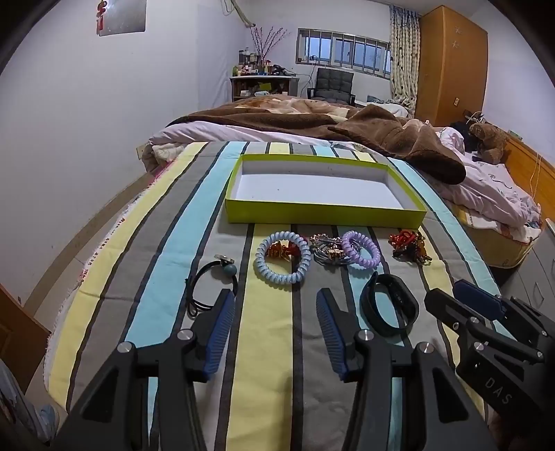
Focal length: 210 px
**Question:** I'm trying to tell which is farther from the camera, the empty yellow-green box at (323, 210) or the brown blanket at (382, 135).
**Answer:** The brown blanket

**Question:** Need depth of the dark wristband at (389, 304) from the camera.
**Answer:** About 0.184 meters

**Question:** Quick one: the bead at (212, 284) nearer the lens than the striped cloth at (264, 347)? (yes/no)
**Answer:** No

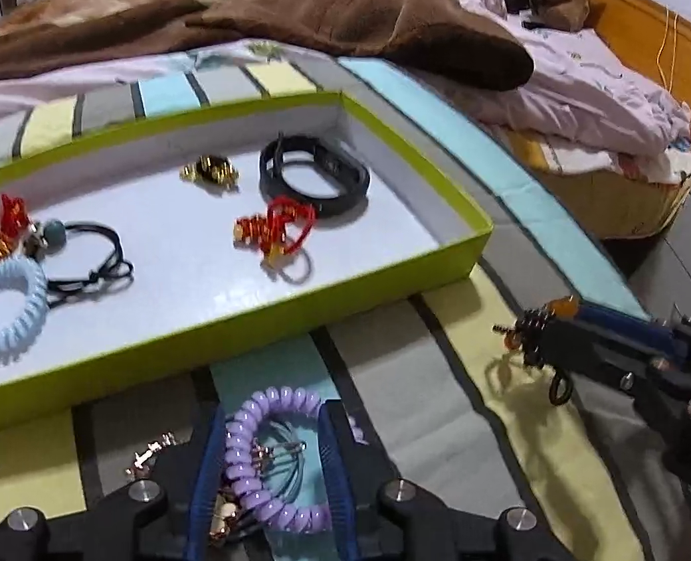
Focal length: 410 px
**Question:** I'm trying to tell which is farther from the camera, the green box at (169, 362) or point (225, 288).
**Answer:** Point (225, 288)

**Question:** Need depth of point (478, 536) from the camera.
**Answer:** About 0.068 meters

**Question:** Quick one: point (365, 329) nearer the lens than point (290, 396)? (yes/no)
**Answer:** No

